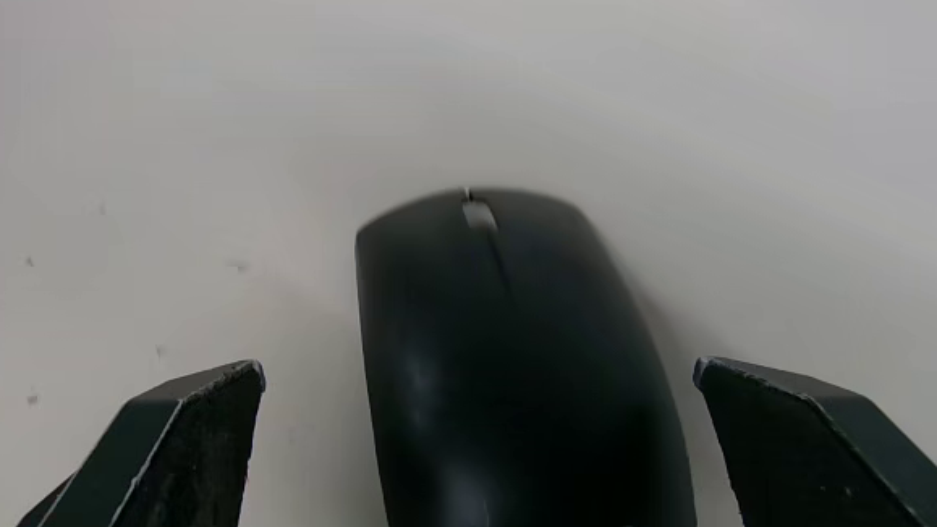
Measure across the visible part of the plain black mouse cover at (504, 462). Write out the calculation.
Actual size ≈ 5.2 cm
Endpoints: (383, 482), (680, 434)
Apparent size = √((680 - 383)² + (482 - 434)²) = 301 px
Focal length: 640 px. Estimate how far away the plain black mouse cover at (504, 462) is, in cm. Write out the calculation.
Depth = focal length · actual size / apparent size = 640 · 5.2 / 301 = 11.1 cm
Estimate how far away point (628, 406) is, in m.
0.11
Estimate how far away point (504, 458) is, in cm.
10.2
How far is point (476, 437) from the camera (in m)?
0.10
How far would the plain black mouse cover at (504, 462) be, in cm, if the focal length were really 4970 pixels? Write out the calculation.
Depth = focal length · actual size / apparent size = 4970 · 5.2 / 301 = 85.9 cm
